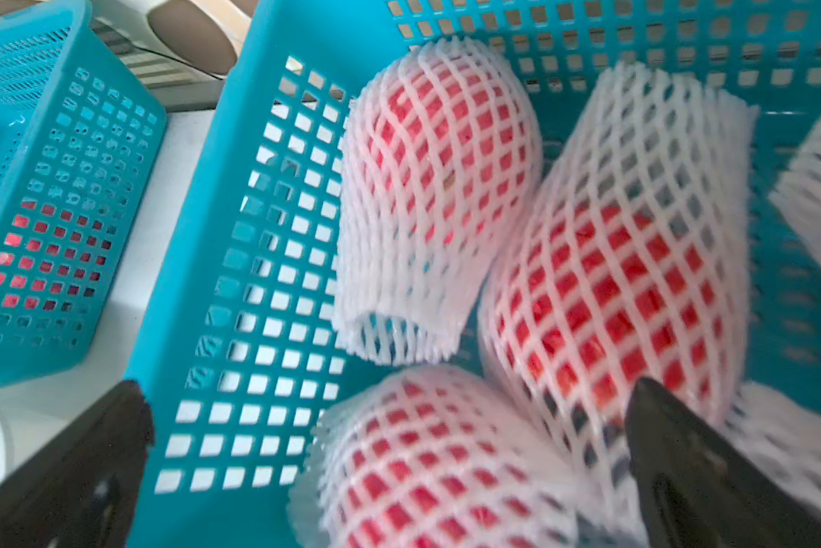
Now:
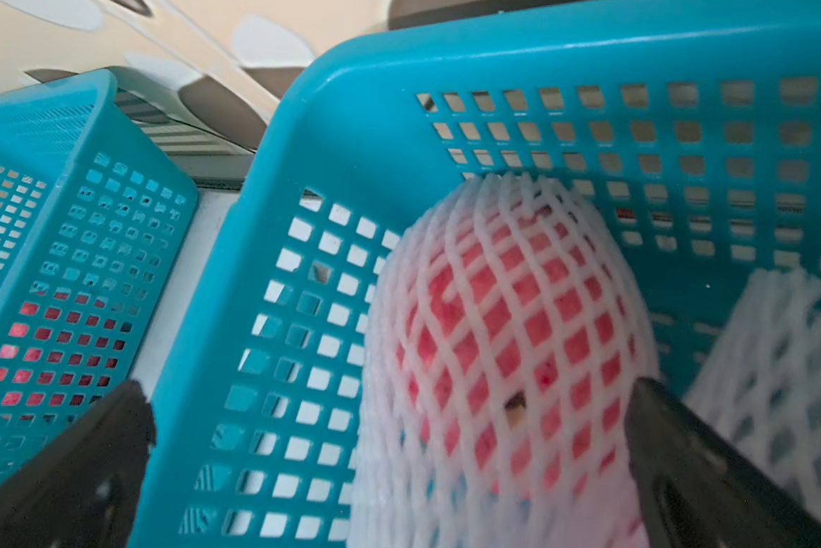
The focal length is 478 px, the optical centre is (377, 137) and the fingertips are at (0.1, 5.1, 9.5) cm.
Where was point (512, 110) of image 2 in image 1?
out of view
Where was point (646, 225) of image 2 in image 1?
[544, 74]
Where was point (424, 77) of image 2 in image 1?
out of view
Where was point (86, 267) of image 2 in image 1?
[68, 187]
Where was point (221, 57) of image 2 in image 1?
out of view
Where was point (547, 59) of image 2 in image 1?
out of view
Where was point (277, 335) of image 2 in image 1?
[259, 212]
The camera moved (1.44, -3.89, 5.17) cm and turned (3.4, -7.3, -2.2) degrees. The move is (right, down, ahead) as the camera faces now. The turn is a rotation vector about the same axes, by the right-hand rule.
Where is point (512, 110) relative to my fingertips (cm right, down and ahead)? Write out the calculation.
Match in image 1: out of view, so can't triangulate
Depth ~ 14.3 cm
Right of the camera = (x - centre x) * depth / focal length = (512 - 377) * 14.3 / 478 = 4.0 cm
Down from the camera = (y - centre y) * depth / focal length = (110 - 137) * 14.3 / 478 = -0.8 cm
From the fingertips = (right, down, depth) - fingertips = (4.0, -0.8, 14.3) - (0.1, 5.1, 9.5) = (3.9, -5.9, 4.8) cm
If I closed now, would that point be between the fingertips? no
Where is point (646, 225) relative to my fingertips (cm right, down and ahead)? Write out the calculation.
Match in image 1: (544, 74)
Lens distortion: small, but non-square pixels can throw off triangulation
Depth ~ 16.1 cm
Right of the camera ~ 9.1 cm
Down from the camera ~ 2.8 cm
From the fingertips = (right, down, depth) - fingertips = (9.1, 2.8, 16.1) - (0.1, 5.1, 9.5) = (9.0, -2.3, 6.6) cm
If I closed now, would that point be between the fingertips? no
